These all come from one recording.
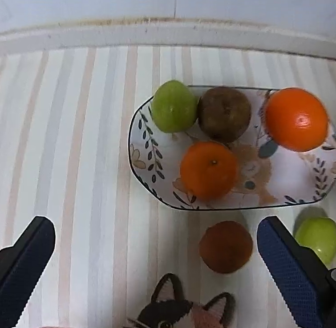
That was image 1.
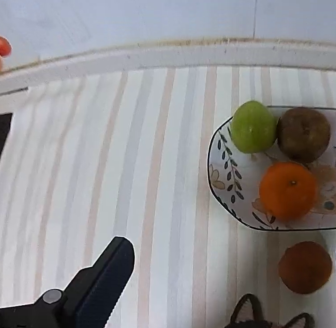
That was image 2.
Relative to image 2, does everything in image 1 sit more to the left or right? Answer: left
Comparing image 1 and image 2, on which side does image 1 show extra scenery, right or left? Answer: right
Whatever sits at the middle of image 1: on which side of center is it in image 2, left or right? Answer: right
